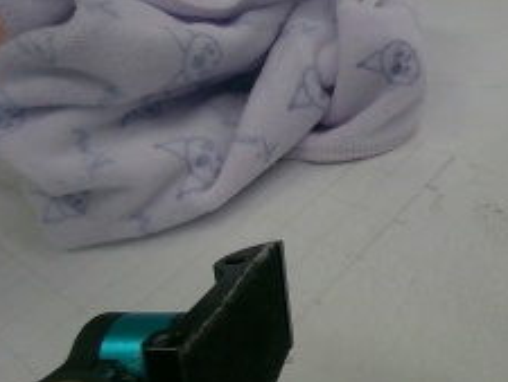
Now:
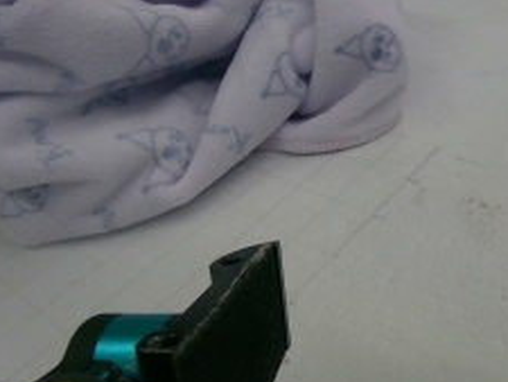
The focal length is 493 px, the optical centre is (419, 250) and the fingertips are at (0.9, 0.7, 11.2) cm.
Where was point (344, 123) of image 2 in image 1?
[365, 133]
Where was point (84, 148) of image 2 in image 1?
[124, 156]
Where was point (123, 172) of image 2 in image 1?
[159, 180]
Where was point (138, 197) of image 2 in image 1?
[172, 203]
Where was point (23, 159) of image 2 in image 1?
[69, 167]
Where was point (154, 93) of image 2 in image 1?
[186, 106]
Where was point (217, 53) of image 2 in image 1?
[245, 67]
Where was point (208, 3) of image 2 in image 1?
[239, 21]
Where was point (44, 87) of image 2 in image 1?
[89, 100]
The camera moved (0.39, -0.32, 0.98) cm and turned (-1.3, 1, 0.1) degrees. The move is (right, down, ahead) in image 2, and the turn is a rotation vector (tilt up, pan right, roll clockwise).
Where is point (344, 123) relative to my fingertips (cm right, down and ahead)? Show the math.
In image 1: (365, 133)
Lens distortion: small
With the camera's turn undone = (365, 133) rotated by (1.3, -1, -0.1) degrees = (356, 121)
Disparity in x = 356 − 344 = 12 px
Pixels from centre = 356 − 419 = -63 px
Depth = (focal length × move right − pixels from centre × move ahead) / disparity = (493 × 0.39 − (-63) × 0.98) / 12 = (192.27 − (-61.74)) / 12 = 254.01 / 12 = 21.2 cm
Right of the camera = (x − centre x) × depth / focal length = (344 − 419) × 21.2 / 493 = -3.2 cm
Down from the camera = (y − centre y) × depth / focal length = (123 − 250) × 21.2 / 493 = -5.5 cm
Offset = (right, down, depth) − fingertips = (-3.2, -5.5, 21.2) − (0.9, 0.7, 11.2) = (-4.1, -6.2, 10.0) cm
Between the fingers? no
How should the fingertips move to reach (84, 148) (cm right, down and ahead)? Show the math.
In image 1: (124, 156)
Lens distortion: small
With the camera's turn undone = (124, 156) rotated by (1.3, -1, -0.1) degrees = (111, 144)
Disparity in x = 111 − 84 = 27 px
Pixels from centre = 111 − 419 = -308 px
Depth = (focal length × move right − pixels from centre × move ahead) / disparity = (493 × 0.39 − (-308) × 0.98) / 27 = (192.27 − (-301.84)) / 27 = 494.11 / 27 = 18.3 cm
Right of the camera ≈ -12.6 cm
Down from the camera ≈ -3.8 cm
Offset = (right, down, depth) − fingertips = (-12.6, -3.8, 18.3) − (0.9, 0.7, 11.2) = (-13.5, -4.5, 7.1) cm
Between the fingers? no
